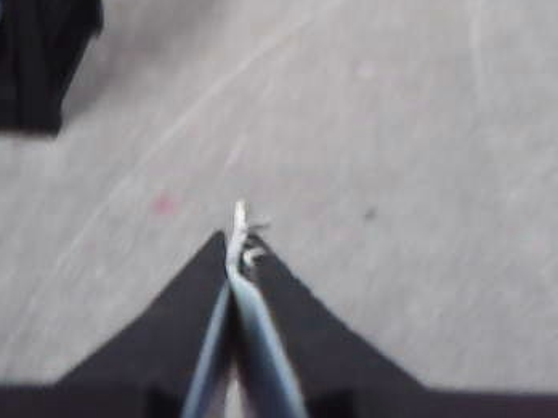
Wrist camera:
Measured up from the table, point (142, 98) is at 0.0 cm.
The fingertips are 11.7 cm off the table.
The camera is 21.4 cm above the table.
